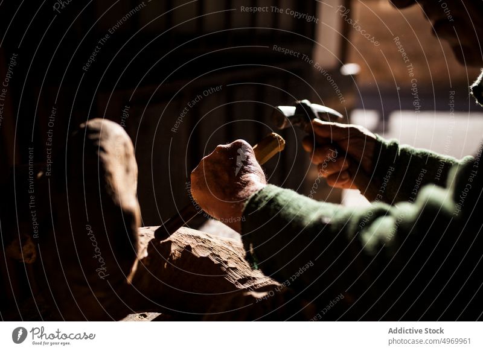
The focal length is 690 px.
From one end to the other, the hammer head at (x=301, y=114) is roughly 115 millimeters.
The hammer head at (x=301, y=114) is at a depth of 1160 millimeters.
